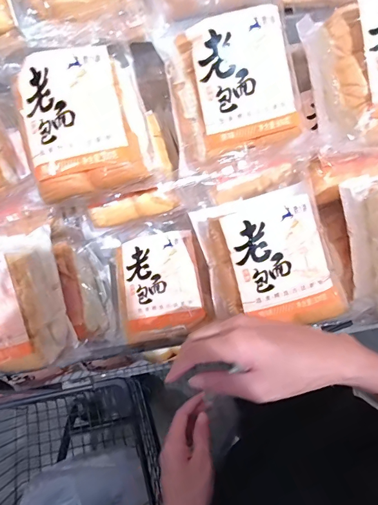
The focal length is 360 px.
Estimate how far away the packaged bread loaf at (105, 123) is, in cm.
44.5
